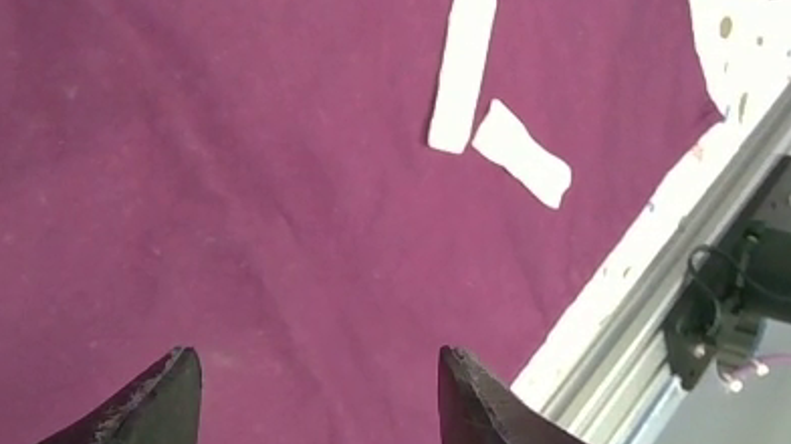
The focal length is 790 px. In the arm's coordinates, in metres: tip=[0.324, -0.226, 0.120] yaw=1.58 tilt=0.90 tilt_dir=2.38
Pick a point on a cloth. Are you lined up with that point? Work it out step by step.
Cloth: at (75, 17)
Going straight down, the gripper lands at: (87, 244)
Offset right in the picture ≈ 0.002 m
Offset up in the picture ≈ 0.063 m
Picture right, in the arm's axes = (cos(yaw), sin(yaw)) = (cos(1.58), sin(1.58)) = (-0.009, 1.000)
Picture up, in the arm's axes = (-sin(yaw), cos(yaw)) = (-1.000, -0.009)
Move = offset right × picture right + offset up × picture up = 0.002 × (-0.009, 1.000) + 0.063 × (-1.000, -0.009) = (-0.063, 0.001) m
Goal = tip + move = (0.324, -0.226) + (-0.063, 0.001) = (0.261, -0.225) m
Distance to move = √((-0.063)² + 0.001²) = 0.063 m
Lined up (within 0.02 m)? 0.063 ≥ 0.02, so no
